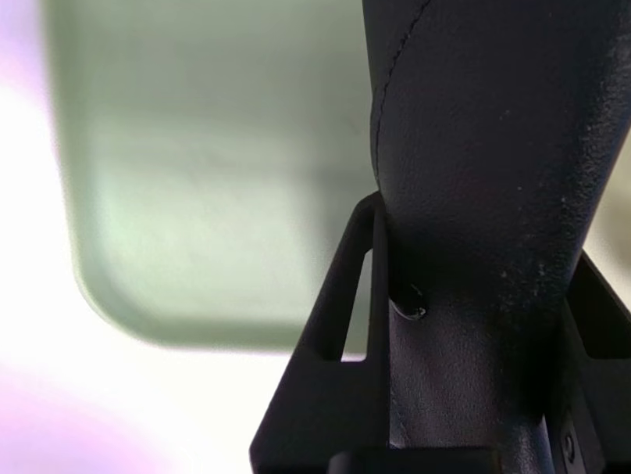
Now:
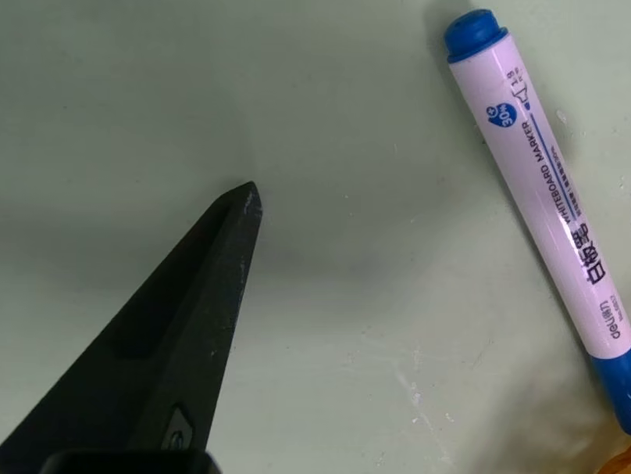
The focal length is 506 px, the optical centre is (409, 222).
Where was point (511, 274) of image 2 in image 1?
out of view
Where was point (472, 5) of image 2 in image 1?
out of view
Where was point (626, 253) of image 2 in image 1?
out of view
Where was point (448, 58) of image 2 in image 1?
out of view
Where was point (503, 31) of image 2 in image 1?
out of view
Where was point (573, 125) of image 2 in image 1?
out of view
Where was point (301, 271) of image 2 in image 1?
out of view
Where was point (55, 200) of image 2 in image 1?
out of view
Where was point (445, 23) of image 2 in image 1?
out of view
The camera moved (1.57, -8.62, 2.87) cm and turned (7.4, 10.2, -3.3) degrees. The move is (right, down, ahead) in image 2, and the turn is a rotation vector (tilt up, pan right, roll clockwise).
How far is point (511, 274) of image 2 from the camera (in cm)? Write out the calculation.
Match in image 1: out of view, so can't triangulate
Depth by eye ≈ 15.2 cm
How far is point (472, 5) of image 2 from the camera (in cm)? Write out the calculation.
Match in image 1: out of view, so can't triangulate
Depth by eye ≈ 12.8 cm
